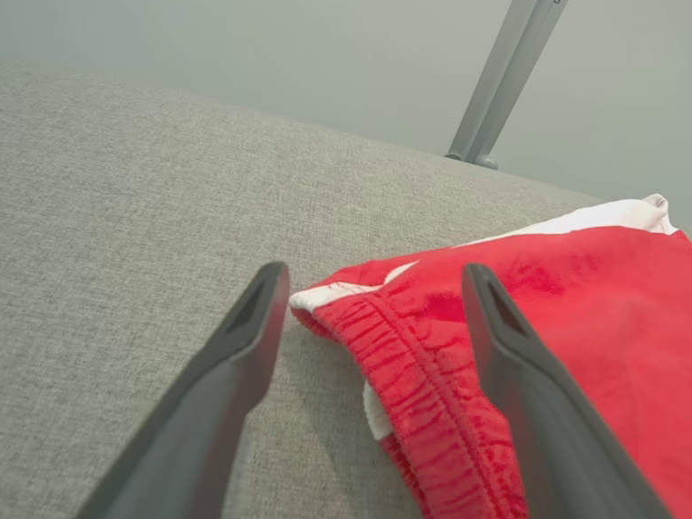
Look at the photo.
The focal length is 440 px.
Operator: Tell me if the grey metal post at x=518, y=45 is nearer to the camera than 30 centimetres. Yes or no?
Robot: no
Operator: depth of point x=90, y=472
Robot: 12.1 centimetres
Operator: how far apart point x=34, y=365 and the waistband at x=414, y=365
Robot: 11.8 centimetres
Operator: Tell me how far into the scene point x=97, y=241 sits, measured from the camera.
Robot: 17.9 centimetres
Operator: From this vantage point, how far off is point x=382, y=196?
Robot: 25.5 centimetres
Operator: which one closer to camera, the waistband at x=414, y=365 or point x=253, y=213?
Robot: the waistband at x=414, y=365
